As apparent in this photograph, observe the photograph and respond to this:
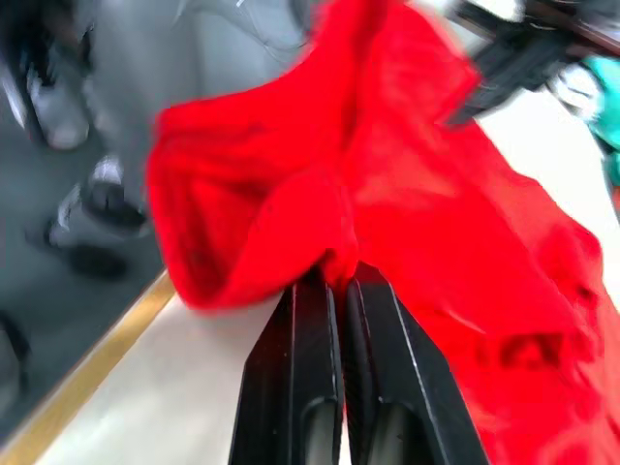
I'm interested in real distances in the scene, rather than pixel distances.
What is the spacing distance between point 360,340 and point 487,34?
20.3cm

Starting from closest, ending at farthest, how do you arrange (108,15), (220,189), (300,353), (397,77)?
(300,353)
(220,189)
(397,77)
(108,15)

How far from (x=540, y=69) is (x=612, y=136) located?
0.961 feet

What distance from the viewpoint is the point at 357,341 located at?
0.214ft

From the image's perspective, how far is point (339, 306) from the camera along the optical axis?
0.246 ft

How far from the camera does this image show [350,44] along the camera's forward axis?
0.459 ft

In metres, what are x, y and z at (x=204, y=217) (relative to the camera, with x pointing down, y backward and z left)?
(-0.004, -0.103, 0.028)

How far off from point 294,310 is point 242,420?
0.067ft

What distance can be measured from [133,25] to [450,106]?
231mm

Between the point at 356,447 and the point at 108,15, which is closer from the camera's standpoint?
the point at 356,447

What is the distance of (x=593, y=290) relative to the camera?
219 mm

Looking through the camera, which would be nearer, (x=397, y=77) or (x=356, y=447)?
(x=356, y=447)

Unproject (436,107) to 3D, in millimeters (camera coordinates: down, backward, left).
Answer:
(-58, -174, -59)

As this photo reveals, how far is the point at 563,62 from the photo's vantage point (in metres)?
0.196

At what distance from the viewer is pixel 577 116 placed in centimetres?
41.4

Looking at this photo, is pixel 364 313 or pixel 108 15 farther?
pixel 108 15

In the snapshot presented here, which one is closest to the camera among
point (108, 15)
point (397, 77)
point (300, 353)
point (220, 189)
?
point (300, 353)

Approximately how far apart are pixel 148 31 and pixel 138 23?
0.011 m

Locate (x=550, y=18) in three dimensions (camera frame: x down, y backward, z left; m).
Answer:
(-0.104, -0.182, -0.118)

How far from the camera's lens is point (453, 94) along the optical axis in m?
0.179

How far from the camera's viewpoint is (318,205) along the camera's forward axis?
84 millimetres

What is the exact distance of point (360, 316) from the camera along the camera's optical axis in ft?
0.223
